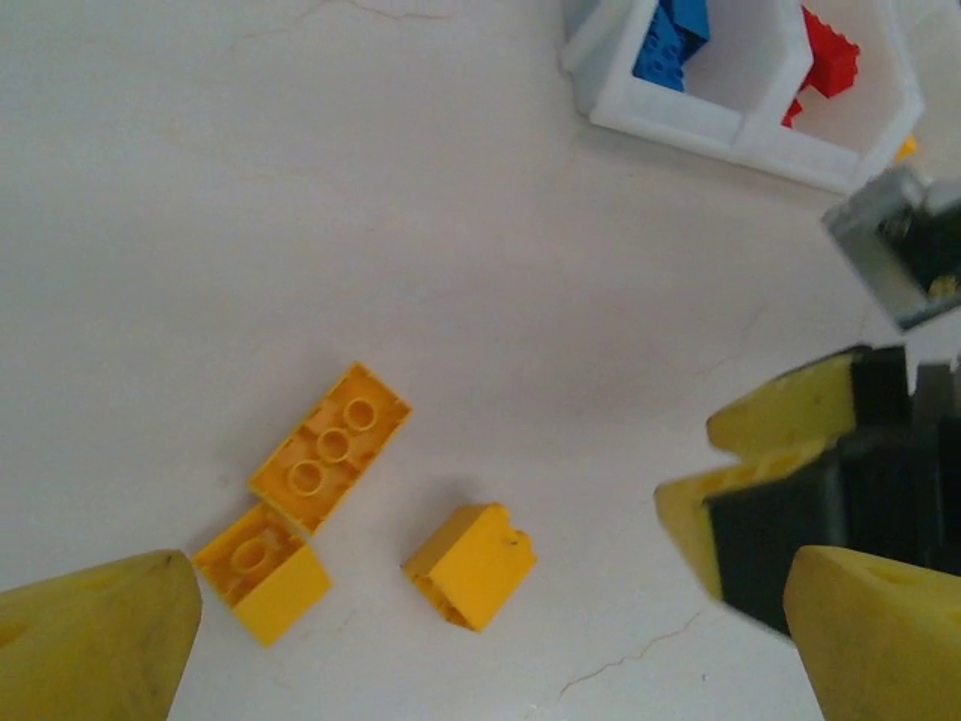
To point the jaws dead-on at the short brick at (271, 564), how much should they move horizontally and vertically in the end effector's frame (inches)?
Move the gripper 3.0 inches left and 3.3 inches down.
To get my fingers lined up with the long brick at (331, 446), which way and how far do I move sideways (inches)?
For the long brick at (331, 446): 2.4 inches left.
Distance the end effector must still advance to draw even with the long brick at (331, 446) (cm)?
Still 12.2 centimeters.
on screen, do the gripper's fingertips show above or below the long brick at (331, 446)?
In the frame, the gripper's fingertips are below the long brick at (331, 446).
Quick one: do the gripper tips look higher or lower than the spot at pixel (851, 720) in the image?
The gripper tips are higher in the image.
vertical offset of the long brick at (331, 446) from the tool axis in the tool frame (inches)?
The TCP, moving up or down in the gripper's own frame to center on the long brick at (331, 446), needs to go 2.3 inches down.
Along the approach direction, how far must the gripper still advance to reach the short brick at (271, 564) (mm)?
Approximately 86 millimeters.
